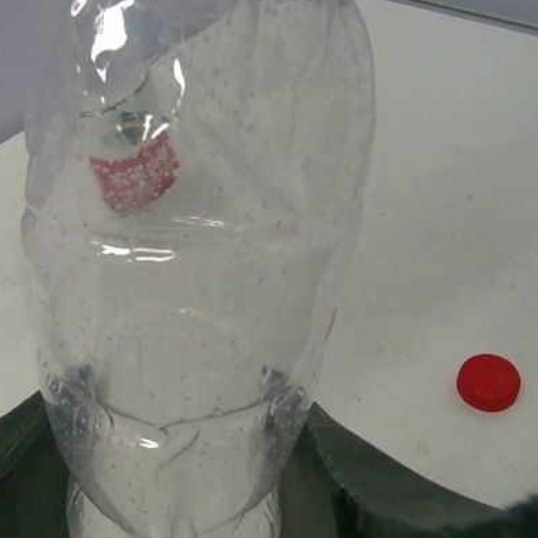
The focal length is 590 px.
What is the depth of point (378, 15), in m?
0.635
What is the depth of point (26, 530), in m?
0.089
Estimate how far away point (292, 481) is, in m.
0.103
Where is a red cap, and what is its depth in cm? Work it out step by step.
Position in the image: (489, 376)
Edge pixels: (479, 410), (497, 357)
Span in the image = √((497 − 479)² + (410 − 357)²) = 56 px
Real span ≈ 3.2 cm
Distance from the camera = focal length × real span ÷ span in the image = 590 × 3.2 ÷ 56 = 33.7 cm
